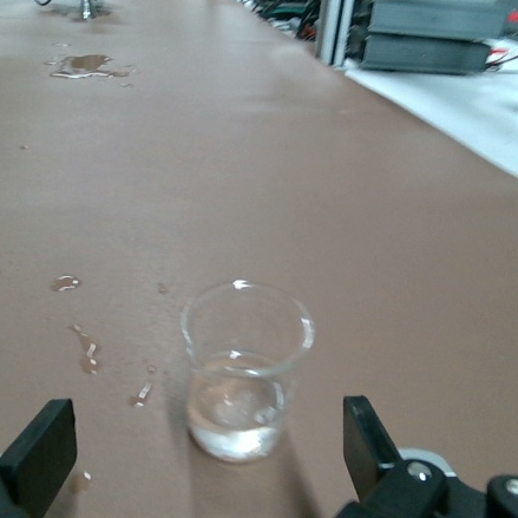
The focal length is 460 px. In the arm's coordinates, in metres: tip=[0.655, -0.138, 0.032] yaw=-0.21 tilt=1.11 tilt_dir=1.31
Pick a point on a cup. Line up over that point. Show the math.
Cup: pixel (247, 332)
Where the gripper would land: (206, 469)
Offset right in the image ≈ 0.019 m
Offset up in the image ≈ 0.079 m
Image right, in the arm's axes = (cos(yaw), sin(yaw)) = (cos(-0.21), sin(-0.21)) = (0.978, -0.208)
Image up, in the arm's axes = (-sin(yaw), cos(yaw)) = (0.208, 0.978)
Move = offset right × image right + offset up × image up = 0.019 × (0.978, -0.208) + 0.079 × (0.208, 0.978) = (0.035, 0.073) m
Goal = tip + move = (0.655, -0.138) + (0.035, 0.073) = (0.690, -0.065) m
Distance to move = √(0.035² + 0.073²) = 0.081 m
Lined up already (within 0.02 m)? 0.081 ≥ 0.02, so no
